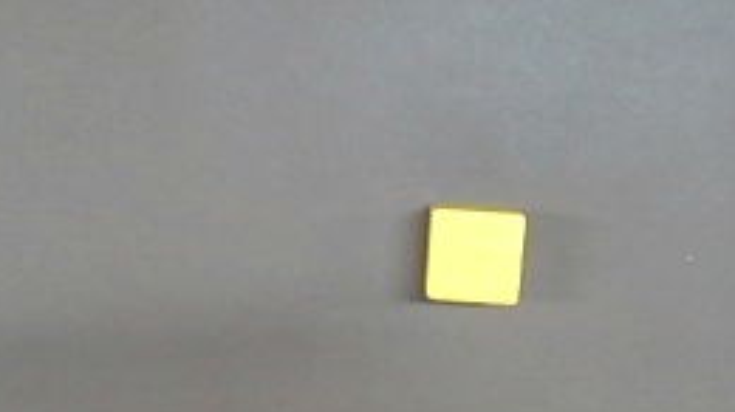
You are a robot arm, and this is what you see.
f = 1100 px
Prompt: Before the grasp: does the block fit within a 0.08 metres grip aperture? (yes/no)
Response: Yes.

